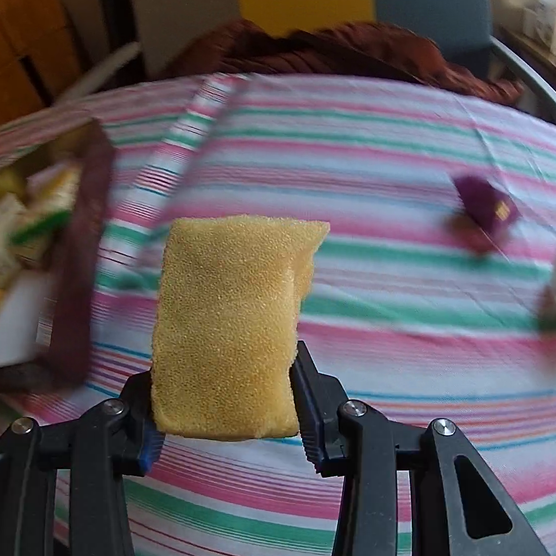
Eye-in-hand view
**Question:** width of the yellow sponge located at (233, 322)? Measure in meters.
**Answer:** 0.041 meters

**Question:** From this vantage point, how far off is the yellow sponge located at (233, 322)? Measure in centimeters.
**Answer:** 8.5 centimeters

